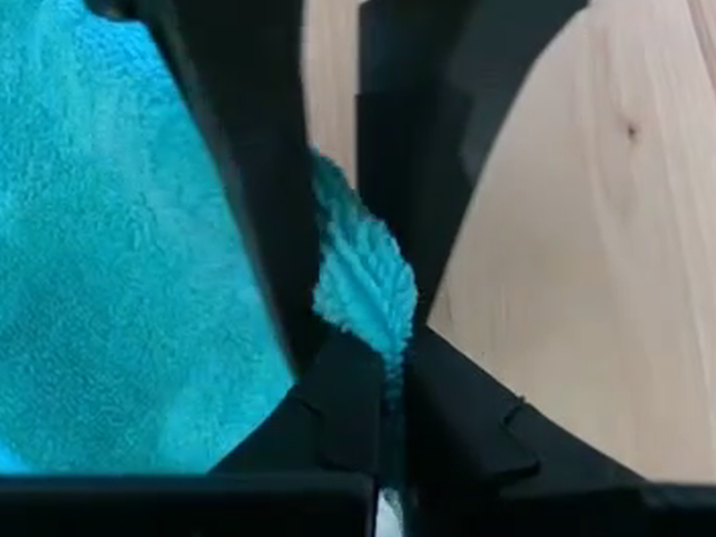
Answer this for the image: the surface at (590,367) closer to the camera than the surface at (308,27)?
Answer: Yes
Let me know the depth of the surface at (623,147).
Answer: Approximately 216 mm
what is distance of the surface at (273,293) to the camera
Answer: Approximately 107 mm
